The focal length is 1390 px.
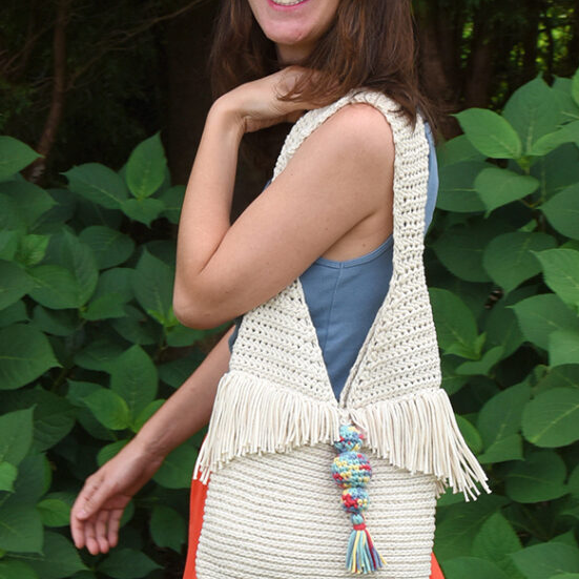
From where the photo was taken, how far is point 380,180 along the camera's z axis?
78.8 inches

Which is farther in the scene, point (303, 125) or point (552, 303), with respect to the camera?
point (552, 303)

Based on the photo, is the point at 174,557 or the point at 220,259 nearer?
the point at 220,259

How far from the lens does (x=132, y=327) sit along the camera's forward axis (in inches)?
161

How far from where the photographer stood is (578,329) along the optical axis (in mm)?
3240

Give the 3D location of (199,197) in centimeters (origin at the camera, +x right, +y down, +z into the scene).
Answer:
(-14, -14, 210)

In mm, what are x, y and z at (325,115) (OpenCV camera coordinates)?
(52, -250, 2009)

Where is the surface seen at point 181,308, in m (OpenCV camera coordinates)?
(-0.16, 0.03, 2.07)

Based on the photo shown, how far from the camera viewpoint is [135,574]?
404cm

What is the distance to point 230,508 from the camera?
6.61ft

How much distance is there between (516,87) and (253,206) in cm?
386

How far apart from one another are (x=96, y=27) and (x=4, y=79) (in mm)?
426

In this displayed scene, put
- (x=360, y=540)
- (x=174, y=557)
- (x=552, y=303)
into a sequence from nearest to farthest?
(x=360, y=540), (x=552, y=303), (x=174, y=557)

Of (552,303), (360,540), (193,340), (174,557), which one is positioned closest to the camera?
(360,540)

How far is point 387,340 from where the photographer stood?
2036 millimetres

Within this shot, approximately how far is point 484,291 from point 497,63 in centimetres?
201

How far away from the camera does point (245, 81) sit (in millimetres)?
2458

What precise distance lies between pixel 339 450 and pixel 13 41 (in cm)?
381

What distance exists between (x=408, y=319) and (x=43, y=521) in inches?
78.8

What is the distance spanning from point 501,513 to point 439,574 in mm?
1112

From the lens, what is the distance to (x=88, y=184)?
14.1 feet

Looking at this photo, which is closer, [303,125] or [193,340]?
[303,125]

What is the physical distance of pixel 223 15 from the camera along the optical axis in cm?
243
